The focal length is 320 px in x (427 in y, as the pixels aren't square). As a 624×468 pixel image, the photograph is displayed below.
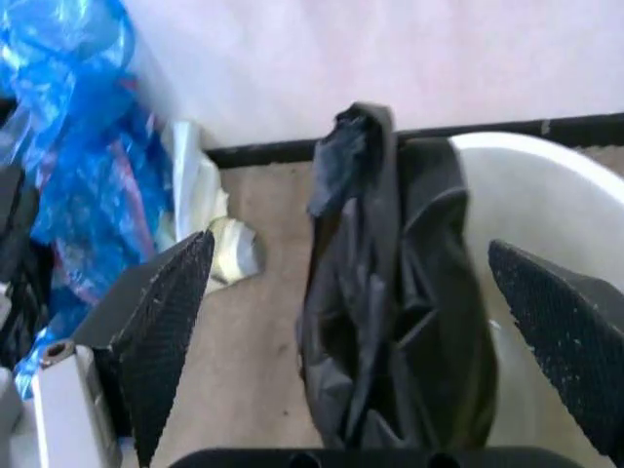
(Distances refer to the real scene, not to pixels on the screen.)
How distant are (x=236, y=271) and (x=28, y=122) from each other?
0.37 m

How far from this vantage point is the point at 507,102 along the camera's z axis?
48.3 cm

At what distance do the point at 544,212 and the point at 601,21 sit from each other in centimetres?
25.1

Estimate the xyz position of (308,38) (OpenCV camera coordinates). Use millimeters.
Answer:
(-1, -226, 479)

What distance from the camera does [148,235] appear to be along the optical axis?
570 millimetres

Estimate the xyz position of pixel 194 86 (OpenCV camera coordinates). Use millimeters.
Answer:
(-223, -218, 609)

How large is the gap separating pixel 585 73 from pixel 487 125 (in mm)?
131

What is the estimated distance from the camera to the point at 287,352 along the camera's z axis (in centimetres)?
55.3

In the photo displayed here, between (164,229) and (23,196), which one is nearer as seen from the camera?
(23,196)

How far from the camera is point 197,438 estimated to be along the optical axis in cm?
55.1

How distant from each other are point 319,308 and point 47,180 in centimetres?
50.5

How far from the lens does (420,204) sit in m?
0.24

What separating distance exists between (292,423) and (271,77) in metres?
0.44

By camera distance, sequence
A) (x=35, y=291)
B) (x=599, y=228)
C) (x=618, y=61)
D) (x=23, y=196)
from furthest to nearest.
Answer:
(x=35, y=291) → (x=618, y=61) → (x=599, y=228) → (x=23, y=196)

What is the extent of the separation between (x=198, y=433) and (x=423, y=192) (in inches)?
20.14

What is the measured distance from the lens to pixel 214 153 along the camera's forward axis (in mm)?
734

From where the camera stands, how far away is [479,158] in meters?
0.28

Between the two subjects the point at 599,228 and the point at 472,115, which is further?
the point at 472,115

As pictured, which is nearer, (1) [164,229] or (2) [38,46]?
(2) [38,46]

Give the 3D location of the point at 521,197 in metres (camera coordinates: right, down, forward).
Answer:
(0.188, -0.026, 0.277)

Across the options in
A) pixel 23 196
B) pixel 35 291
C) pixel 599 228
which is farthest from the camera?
pixel 35 291

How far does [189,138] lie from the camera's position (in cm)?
64.8

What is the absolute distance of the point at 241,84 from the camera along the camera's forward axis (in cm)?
57.9
